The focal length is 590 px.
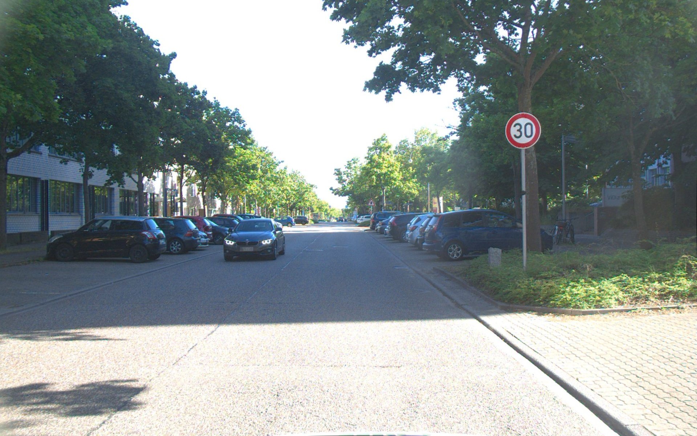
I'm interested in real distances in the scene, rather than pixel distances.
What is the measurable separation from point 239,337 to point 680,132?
19.2 m

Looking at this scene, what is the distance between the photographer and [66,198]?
38.7 metres

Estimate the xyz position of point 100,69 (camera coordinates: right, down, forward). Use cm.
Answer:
(-1054, -573, 2437)

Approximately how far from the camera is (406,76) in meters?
16.7

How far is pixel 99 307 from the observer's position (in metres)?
9.98

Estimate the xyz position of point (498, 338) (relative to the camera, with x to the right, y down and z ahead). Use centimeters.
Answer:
(182, 149, 743)

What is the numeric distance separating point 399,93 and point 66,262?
476 inches

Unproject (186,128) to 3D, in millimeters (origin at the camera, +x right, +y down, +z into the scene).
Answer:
(-11197, -5468, 39013)

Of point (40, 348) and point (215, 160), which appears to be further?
point (215, 160)

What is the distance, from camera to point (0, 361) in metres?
6.30

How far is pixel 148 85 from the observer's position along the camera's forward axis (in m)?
23.0

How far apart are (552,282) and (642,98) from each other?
10.3 m

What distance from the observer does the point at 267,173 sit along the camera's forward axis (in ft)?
252

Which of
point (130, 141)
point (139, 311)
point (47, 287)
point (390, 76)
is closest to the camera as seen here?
point (139, 311)

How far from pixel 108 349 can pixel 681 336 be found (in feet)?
21.6

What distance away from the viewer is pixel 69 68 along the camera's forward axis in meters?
14.4

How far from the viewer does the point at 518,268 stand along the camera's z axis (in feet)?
35.0

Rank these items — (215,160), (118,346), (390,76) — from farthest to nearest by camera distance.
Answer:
(215,160) → (390,76) → (118,346)

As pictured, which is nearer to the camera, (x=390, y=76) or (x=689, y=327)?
(x=689, y=327)

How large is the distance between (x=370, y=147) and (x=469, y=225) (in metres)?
42.4

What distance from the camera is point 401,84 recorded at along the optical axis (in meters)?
17.2

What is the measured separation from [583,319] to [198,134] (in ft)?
106

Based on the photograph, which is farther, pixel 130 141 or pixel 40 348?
pixel 130 141
